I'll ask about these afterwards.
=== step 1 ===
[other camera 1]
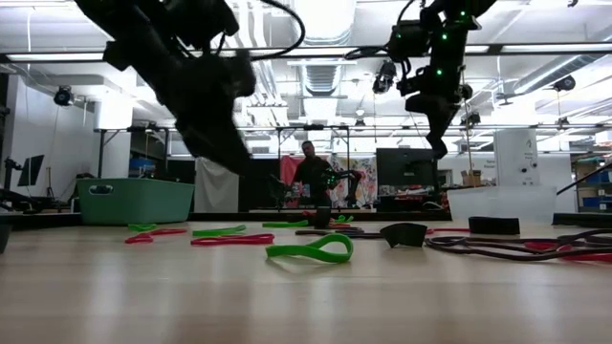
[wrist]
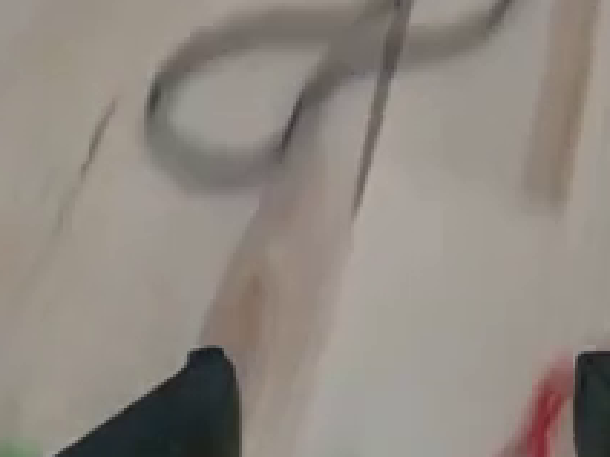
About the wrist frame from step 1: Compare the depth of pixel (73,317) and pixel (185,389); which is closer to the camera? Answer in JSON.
{"answer": "pixel (185,389)"}
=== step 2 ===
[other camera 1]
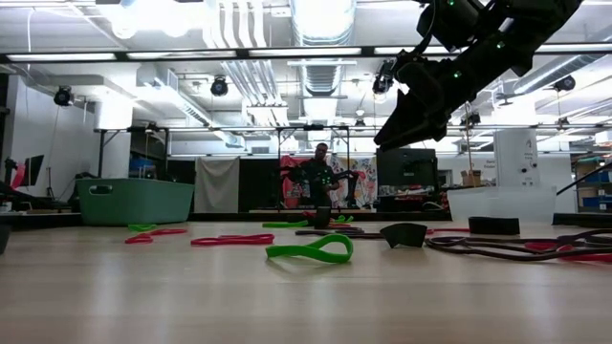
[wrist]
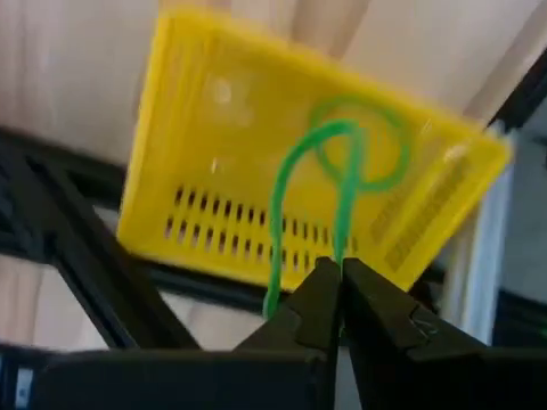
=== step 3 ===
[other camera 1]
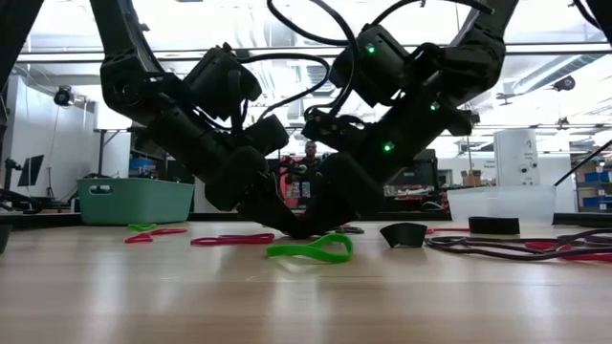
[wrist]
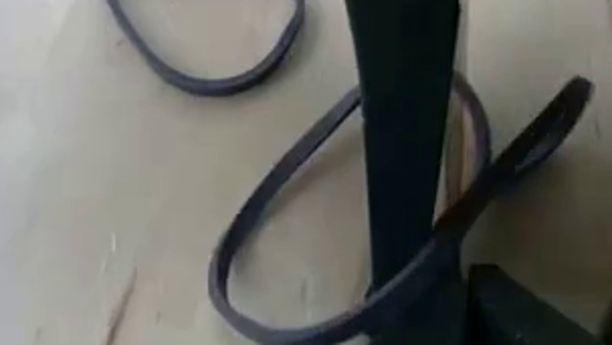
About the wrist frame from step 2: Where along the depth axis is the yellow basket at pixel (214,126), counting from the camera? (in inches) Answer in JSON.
{"answer_in": 8.2}
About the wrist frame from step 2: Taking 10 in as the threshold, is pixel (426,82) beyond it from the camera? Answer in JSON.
{"answer": false}
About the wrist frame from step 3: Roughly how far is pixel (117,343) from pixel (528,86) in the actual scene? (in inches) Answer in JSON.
{"answer_in": 3.4}
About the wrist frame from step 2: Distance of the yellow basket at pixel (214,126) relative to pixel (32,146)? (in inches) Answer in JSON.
{"answer_in": 3.7}
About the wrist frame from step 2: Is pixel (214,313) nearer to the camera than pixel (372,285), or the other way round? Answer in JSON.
{"answer": "pixel (372,285)"}
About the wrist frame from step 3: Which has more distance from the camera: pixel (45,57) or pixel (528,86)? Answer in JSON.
{"answer": "pixel (45,57)"}
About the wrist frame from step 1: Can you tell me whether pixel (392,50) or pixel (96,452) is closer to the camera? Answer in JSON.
{"answer": "pixel (96,452)"}
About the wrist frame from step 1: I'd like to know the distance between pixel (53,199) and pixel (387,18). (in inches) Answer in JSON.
{"answer_in": 3.3}
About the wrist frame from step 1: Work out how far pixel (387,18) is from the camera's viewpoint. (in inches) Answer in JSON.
{"answer_in": 8.3}
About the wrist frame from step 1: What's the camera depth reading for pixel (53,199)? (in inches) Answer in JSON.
{"answer_in": 7.4}
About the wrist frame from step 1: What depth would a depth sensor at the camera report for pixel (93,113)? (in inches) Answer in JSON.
{"answer_in": 7.7}
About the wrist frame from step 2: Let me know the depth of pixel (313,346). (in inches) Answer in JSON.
{"answer_in": 2.3}
